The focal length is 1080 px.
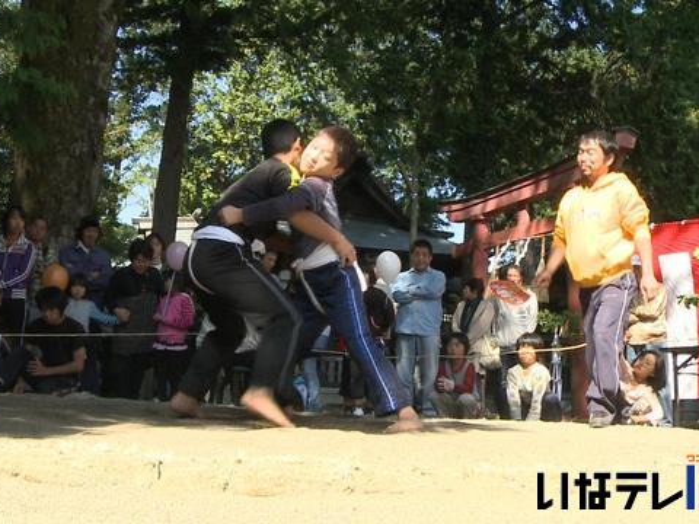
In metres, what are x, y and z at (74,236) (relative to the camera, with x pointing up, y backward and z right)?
(0.27, -11.22, -2.89)

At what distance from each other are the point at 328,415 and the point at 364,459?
10.7 ft

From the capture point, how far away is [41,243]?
10808 millimetres

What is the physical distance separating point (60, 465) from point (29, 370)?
214 inches

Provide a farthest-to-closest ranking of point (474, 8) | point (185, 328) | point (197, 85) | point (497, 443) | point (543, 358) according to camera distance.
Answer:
1. point (197, 85)
2. point (474, 8)
3. point (543, 358)
4. point (185, 328)
5. point (497, 443)

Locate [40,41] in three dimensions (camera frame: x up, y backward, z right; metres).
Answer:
(1.79, -8.65, -2.51)

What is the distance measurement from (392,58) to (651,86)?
455 cm

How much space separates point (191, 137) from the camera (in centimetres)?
4389

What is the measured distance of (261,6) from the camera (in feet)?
59.5

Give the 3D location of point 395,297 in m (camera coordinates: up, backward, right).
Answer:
(-0.35, -10.70, 0.45)

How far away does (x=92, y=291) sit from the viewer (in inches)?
420

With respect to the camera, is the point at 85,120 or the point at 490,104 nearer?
the point at 85,120

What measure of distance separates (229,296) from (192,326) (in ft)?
15.5

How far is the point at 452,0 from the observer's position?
18.9 m

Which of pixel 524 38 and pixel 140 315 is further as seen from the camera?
pixel 524 38

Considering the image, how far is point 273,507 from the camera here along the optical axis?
158 inches

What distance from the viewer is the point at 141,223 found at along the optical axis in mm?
56589

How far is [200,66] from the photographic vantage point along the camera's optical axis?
62.7 ft

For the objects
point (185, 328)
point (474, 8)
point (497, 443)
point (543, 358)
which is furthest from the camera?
point (474, 8)

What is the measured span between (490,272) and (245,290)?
1086 centimetres

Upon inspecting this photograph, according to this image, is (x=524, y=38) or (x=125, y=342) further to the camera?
(x=524, y=38)

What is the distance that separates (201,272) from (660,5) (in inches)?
487

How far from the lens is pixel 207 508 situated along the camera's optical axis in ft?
13.0
